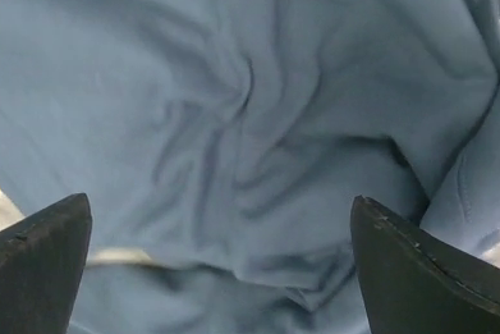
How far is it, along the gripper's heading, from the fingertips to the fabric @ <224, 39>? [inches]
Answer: Roughly 4.2 in ahead of the tips.
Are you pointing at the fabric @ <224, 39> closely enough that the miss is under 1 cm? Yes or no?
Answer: no
